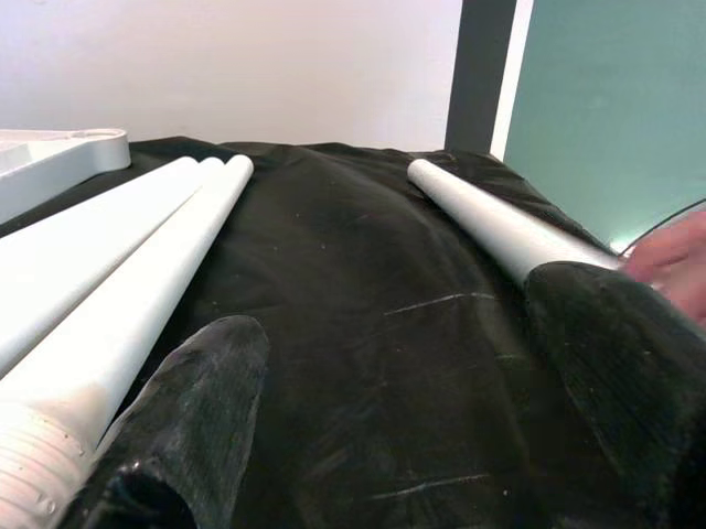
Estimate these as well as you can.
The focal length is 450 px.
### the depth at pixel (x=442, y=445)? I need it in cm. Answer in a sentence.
The depth of pixel (x=442, y=445) is 14 centimeters.

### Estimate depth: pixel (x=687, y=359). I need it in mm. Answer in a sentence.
The camera sees pixel (x=687, y=359) at a depth of 60 millimeters.

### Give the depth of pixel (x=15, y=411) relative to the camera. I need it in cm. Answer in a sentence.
The estimated depth of pixel (x=15, y=411) from the camera is 13 centimeters.

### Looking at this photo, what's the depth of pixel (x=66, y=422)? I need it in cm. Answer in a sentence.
Along the camera's viewing axis, pixel (x=66, y=422) is 13 centimeters out.

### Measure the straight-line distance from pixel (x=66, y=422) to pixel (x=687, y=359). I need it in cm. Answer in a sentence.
distance from pixel (x=66, y=422) to pixel (x=687, y=359) is roughly 15 centimeters

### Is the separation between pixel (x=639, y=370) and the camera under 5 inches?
Yep.

